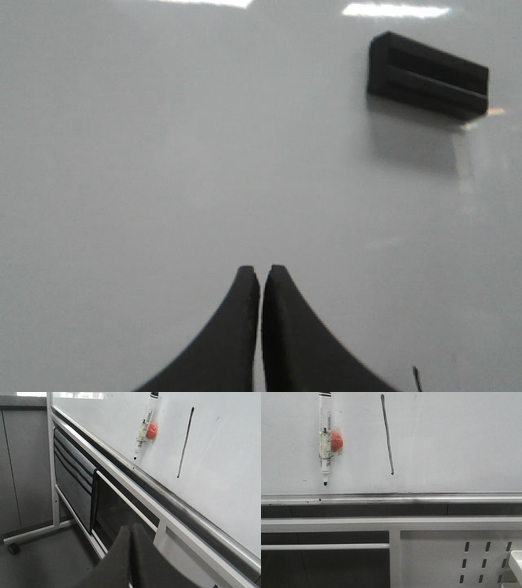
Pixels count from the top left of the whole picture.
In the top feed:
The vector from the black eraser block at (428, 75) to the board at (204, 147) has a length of twenty-two centimetres.
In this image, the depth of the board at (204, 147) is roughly twenty-nine centimetres.
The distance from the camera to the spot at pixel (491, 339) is thirty-seven centimetres.
